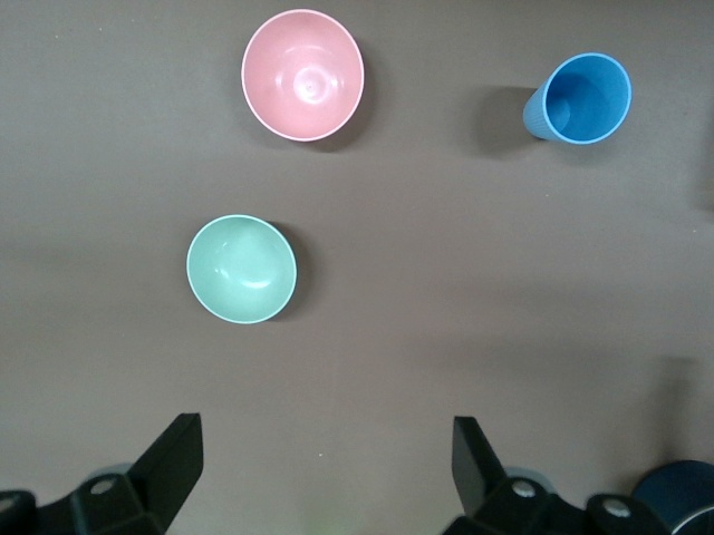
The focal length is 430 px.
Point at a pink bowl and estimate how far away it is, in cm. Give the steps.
Position in the image: (304, 69)
Opposite edges: (242, 75), (363, 75)
Apparent span = 363 − 242 = 121 px
True span ≈ 13.4 cm
Distance from the camera = focal length × true span / apparent span = 430 × 13.4 / 121 = 47.6 cm
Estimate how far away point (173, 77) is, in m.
0.529
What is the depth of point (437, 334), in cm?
58.0
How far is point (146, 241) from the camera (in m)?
0.577
